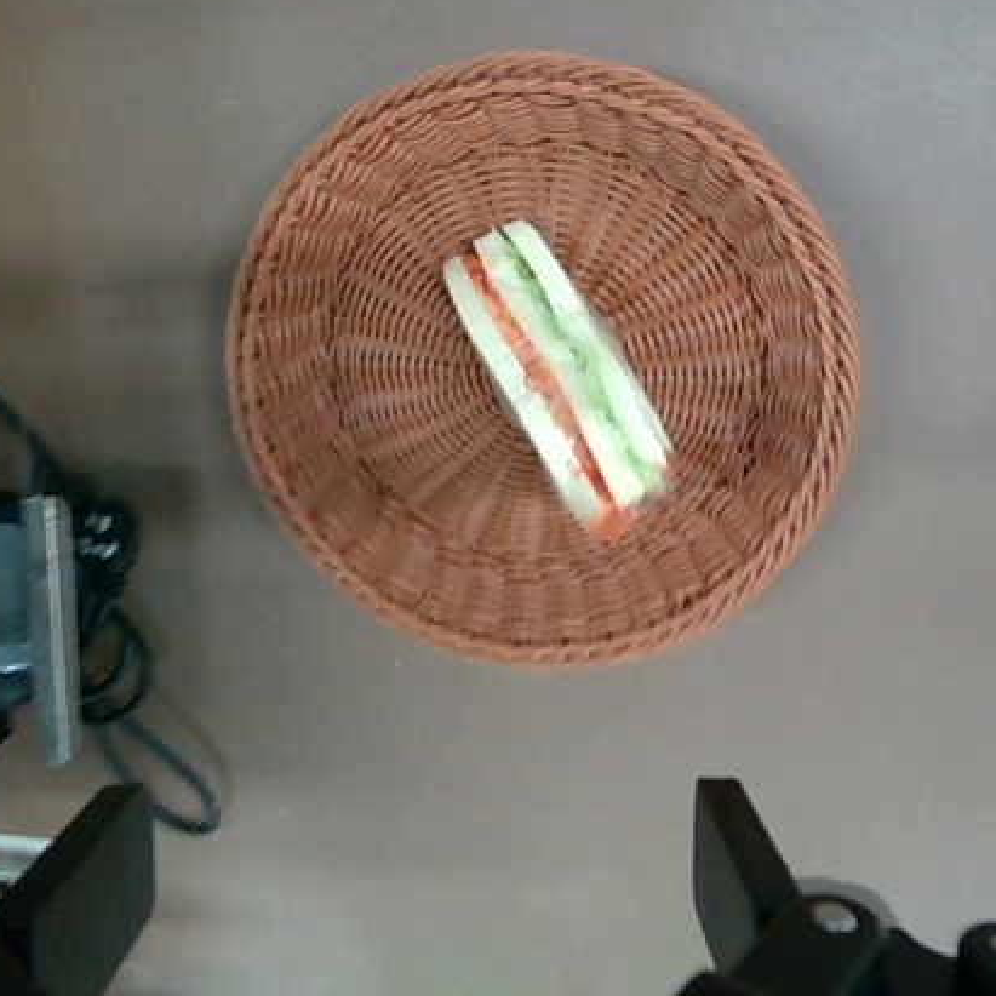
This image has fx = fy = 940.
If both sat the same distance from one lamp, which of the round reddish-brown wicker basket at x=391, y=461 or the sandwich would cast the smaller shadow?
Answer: The sandwich
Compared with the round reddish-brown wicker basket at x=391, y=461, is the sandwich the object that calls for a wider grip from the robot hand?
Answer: No
